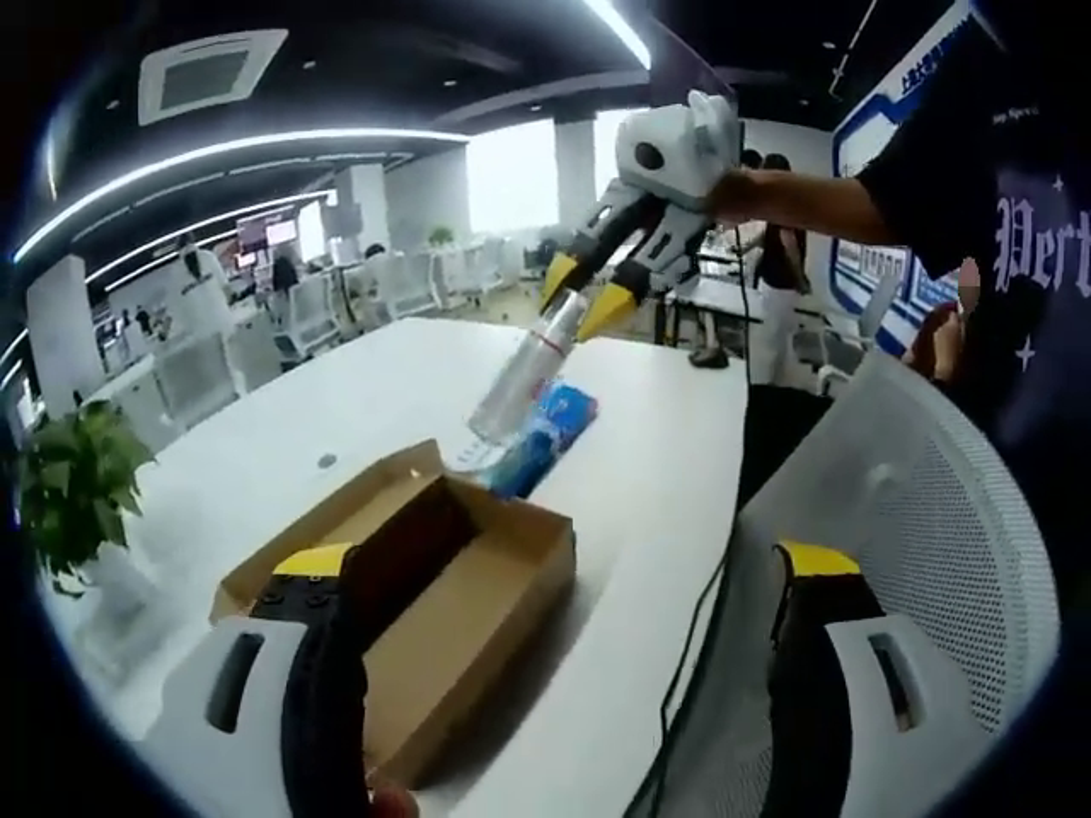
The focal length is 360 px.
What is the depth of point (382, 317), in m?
2.839
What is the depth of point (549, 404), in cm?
54.2
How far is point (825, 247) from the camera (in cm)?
334.8
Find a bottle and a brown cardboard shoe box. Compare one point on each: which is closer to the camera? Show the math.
Bottle: at (498, 418), depth: about 24.4 cm
Brown cardboard shoe box: at (461, 570), depth: about 34.6 cm
Comparison: 24.4 < 34.6
Closer to the camera: bottle
